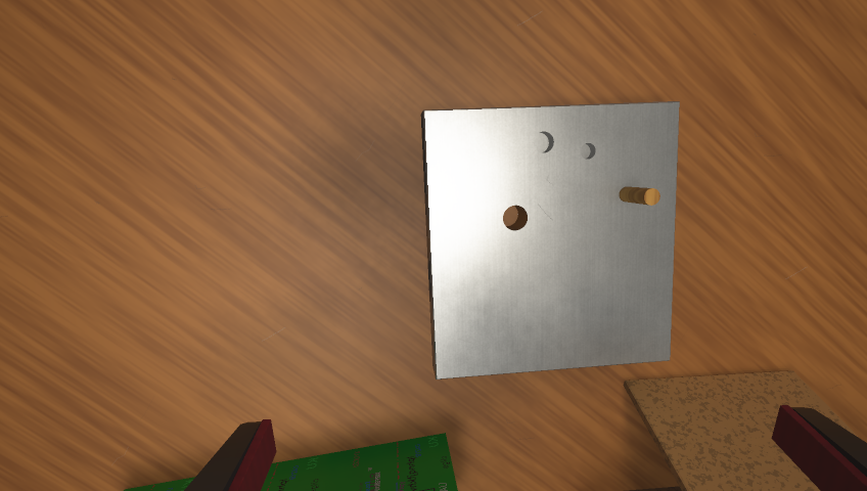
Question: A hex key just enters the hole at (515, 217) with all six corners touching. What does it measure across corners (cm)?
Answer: 1.0

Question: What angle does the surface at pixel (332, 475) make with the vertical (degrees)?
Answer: 0

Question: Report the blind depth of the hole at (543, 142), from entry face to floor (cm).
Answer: 0.6

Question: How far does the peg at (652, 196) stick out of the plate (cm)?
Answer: 1.8

